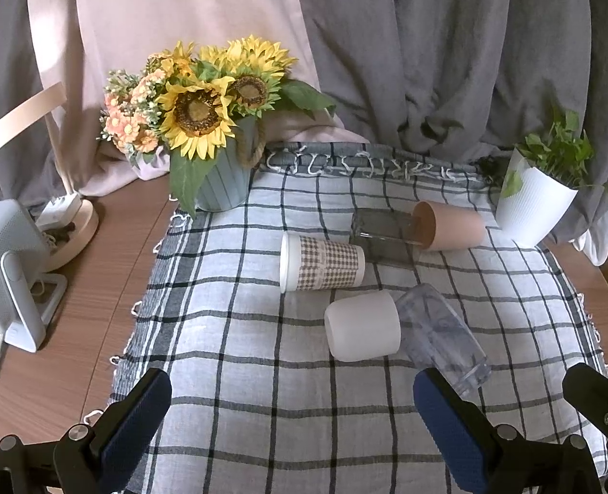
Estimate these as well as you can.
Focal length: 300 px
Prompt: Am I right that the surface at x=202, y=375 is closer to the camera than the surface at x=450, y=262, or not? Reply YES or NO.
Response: YES

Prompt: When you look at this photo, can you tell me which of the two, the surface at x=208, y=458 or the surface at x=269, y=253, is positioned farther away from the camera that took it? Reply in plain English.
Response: The surface at x=269, y=253 is more distant.

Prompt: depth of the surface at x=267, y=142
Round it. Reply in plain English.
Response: Somewhere near 54 cm.

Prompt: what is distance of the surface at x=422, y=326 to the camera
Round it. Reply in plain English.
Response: Somewhere near 26 cm.

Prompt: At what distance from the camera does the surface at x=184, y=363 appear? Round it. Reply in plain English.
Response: Depth: 29 cm.

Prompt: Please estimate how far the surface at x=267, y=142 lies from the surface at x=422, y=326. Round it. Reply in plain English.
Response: 43 cm

